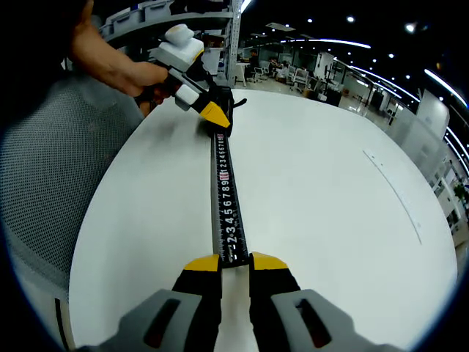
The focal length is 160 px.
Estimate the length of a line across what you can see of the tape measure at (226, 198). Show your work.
Real size ≈ 2.6 cm
Edge pixels: (212, 201), (236, 197)
Size in the image = √((236 − 212)² + (201 − 197)²) = 24 px
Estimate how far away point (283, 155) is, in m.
0.251
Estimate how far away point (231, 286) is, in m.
0.112
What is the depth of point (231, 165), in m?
0.206
